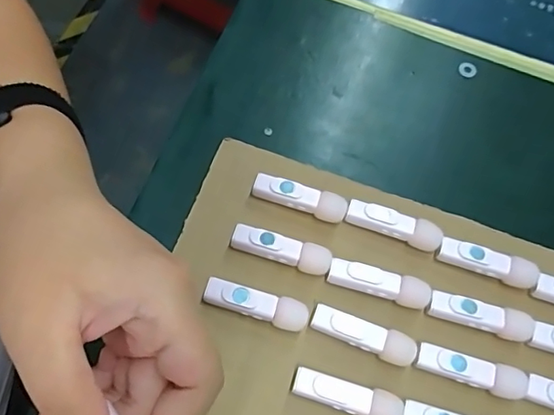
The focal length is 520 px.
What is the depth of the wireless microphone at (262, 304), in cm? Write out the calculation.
Edge pixels: (204, 290), (308, 319)
Real size across the line of sight ~ 6.7 cm
Size in the image = sqrt((308 - 204)**2 + (319 - 290)**2) = 108 px
Depth = focal length * real size / size in the image = 520 * 6.7 / 108 = 32.3 cm
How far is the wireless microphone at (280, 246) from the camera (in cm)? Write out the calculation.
Edge pixels: (231, 236), (330, 264)
Real size across the line of sight ~ 6.8 cm
Size in the image = sqrt((330 - 231)**2 + (264 - 236)**2) = 103 px
Depth = focal length * real size / size in the image = 520 * 6.8 / 103 = 34.3 cm
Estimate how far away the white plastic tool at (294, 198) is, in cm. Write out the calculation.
Edge pixels: (254, 182), (345, 213)
Real size across the line of sight ~ 6.7 cm
Size in the image = sqrt((345 - 254)**2 + (213 - 182)**2) = 96 px
Depth = focal length * real size / size in the image = 520 * 6.7 / 96 = 36.3 cm
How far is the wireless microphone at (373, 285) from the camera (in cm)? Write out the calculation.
Edge pixels: (330, 267), (430, 298)
Real size across the line of sight ~ 6.8 cm
Size in the image = sqrt((430 - 330)**2 + (298 - 267)**2) = 105 px
Depth = focal length * real size / size in the image = 520 * 6.8 / 105 = 33.7 cm
